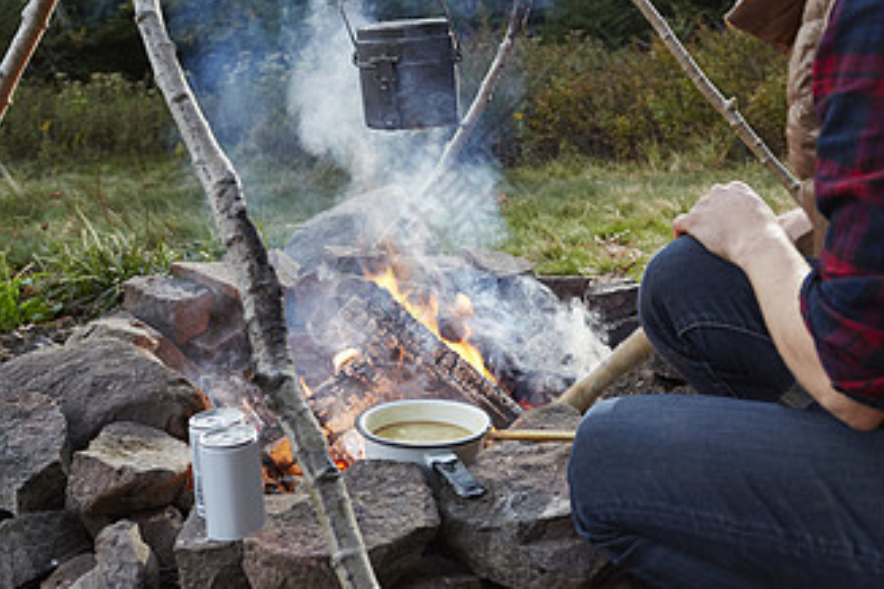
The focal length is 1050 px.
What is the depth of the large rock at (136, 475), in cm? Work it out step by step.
Edge pixels: (67, 475), (190, 475)
Physical size ≈ 26.8 cm
Size in pixels = 190 − 67 = 123 px
Distance = focal length × physical size / size in pixels = 1050 × 26.8 / 123 = 228.8 cm
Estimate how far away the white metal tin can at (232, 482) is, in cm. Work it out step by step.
Edge pixels: (228, 427), (236, 540)
Physical size ≈ 20.7 cm
Size in pixels = √((236 − 228)² + (540 − 427)²) = 113 px
Distance = focal length × physical size / size in pixels = 1050 × 20.7 / 113 = 192.3 cm
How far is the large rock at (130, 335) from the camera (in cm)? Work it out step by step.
Edge pixels: (66, 339), (194, 372)
Physical size ≈ 38.5 cm
Size in pixels = √((194 − 66)² + (372 − 339)²) = 132 px
Distance = focal length × physical size / size in pixels = 1050 × 38.5 / 132 = 306.2 cm
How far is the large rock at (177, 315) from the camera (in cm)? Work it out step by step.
Edge pixels: (123, 292), (213, 323)
Physical size ≈ 29.7 cm
Size in pixels = √((213 − 123)² + (323 − 292)²) = 95 px
Distance = focal length × physical size / size in pixels = 1050 × 29.7 / 95 = 328.3 cm
